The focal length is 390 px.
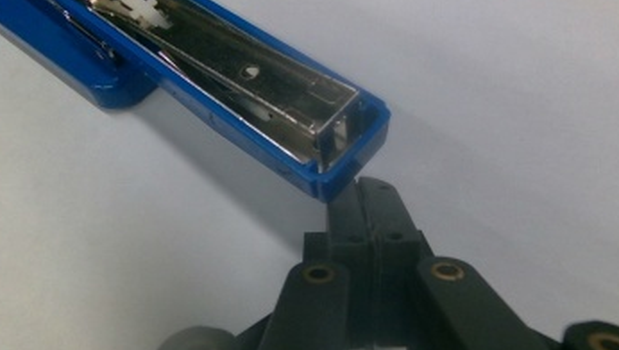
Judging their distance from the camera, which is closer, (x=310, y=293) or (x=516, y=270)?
(x=310, y=293)

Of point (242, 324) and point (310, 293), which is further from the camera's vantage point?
point (242, 324)

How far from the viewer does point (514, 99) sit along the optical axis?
0.127 metres

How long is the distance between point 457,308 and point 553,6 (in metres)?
0.137

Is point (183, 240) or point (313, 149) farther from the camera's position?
point (183, 240)

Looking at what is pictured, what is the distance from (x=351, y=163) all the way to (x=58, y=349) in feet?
0.300

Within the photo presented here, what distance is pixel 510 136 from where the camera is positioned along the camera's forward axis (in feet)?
0.399

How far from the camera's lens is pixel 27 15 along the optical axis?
0.460 ft

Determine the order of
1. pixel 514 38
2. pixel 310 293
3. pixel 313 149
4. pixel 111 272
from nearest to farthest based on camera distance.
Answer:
1. pixel 310 293
2. pixel 313 149
3. pixel 111 272
4. pixel 514 38

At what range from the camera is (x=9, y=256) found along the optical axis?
0.377 ft

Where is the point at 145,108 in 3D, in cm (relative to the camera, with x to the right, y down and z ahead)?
(-5.5, -2.3, 13.4)

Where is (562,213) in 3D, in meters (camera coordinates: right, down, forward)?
(0.074, 0.011, 0.110)

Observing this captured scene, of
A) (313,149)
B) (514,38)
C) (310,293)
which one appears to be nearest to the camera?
(310,293)

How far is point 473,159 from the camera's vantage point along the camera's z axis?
0.119 metres

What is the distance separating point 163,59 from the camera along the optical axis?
0.104 metres

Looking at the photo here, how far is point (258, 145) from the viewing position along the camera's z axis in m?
0.093

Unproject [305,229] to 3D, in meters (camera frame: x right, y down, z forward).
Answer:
(-0.001, 0.016, 0.113)

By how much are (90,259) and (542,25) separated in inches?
6.68

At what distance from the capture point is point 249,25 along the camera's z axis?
0.341ft

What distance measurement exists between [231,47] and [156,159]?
47 millimetres

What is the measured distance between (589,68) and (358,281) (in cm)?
11.7

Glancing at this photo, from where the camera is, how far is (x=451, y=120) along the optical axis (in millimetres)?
125

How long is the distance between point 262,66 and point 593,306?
4.20 inches
